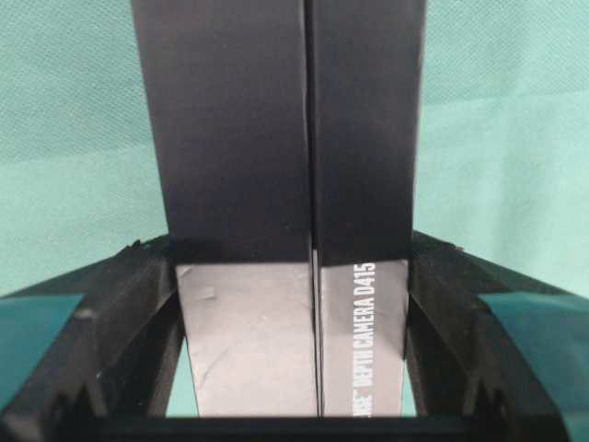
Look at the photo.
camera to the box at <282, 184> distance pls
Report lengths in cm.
13.3 cm
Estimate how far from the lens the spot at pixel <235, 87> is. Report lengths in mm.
124 mm
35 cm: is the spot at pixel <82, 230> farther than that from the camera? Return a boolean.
false
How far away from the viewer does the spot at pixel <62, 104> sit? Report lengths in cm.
21.3 cm
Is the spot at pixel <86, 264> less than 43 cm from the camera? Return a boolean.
true
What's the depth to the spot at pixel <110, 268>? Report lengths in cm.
13.0 cm
